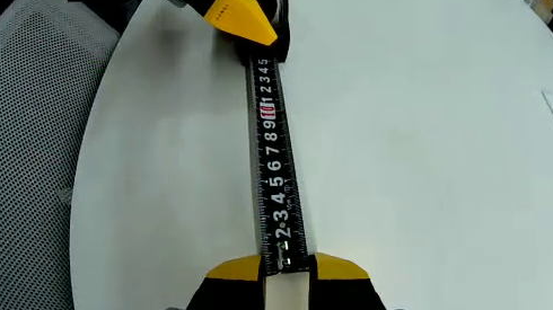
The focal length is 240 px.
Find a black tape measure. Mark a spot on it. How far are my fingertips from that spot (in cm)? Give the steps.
Where the fingertips would meet: at (295, 245), depth ≈ 12.5 cm
Black tape measure: at (283, 249), depth ≈ 10.6 cm
Ahead = object depth − fingertip depth = 10.6 − 12.5 = -1.9 cm
Right of the fingertips ≈ -0.6 cm
Down from the fingertips ≈ -0.7 cm
Distance = √(ahead² + right² + down²) = √((-1.9)² + (-0.6)² + (-0.7)²) = 2.1 cm
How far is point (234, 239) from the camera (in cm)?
12.9
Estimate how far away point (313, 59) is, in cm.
19.2
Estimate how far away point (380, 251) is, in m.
0.12
